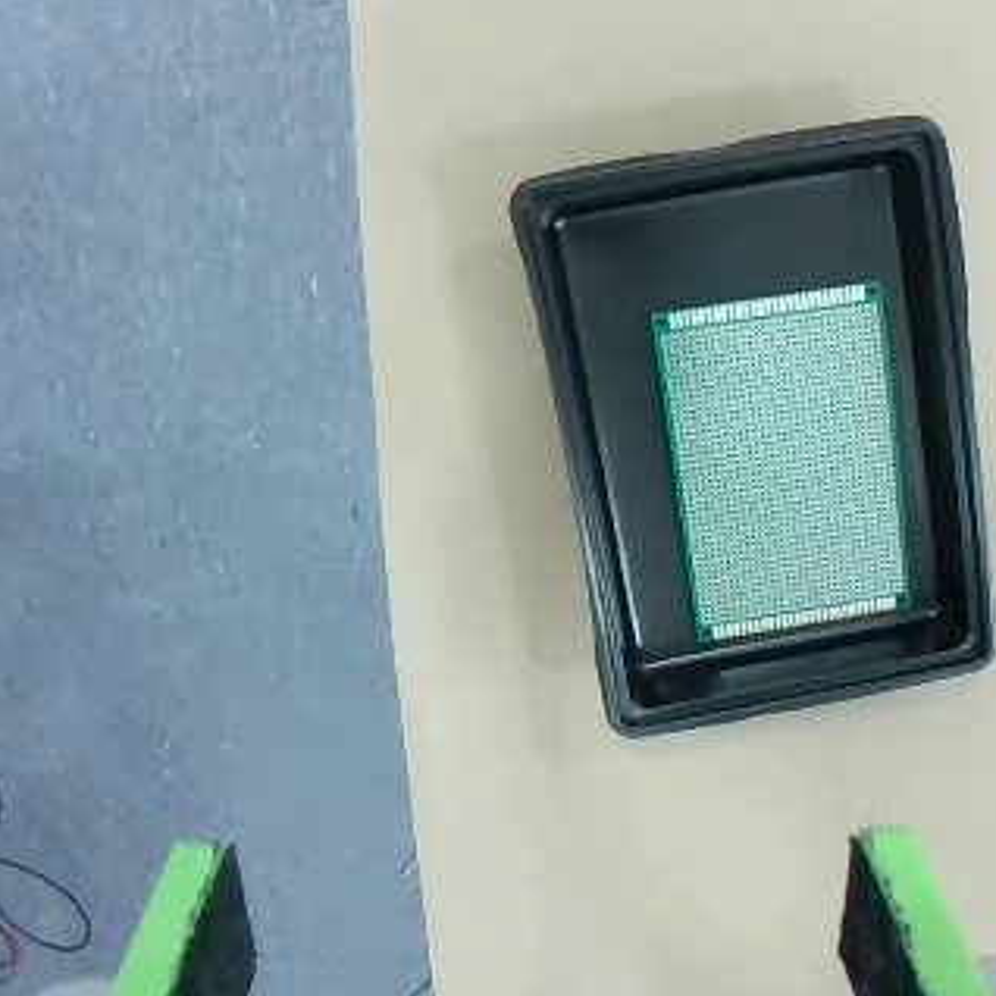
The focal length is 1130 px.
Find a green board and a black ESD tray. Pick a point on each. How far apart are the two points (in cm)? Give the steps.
Green board: pixel (778, 386), depth ≈ 37.9 cm
Black ESD tray: pixel (828, 208), depth ≈ 35.8 cm
Difference across the image ≈ 6.0 cm
Depth difference = 37.9 - 35.8 = 2.1 cm
Distance = √(difference across the image² + depth difference²) = √(6.0² + 2.1²) = 6.4 cm
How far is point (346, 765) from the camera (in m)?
1.425
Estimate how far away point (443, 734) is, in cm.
42.0
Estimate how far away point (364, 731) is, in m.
1.409
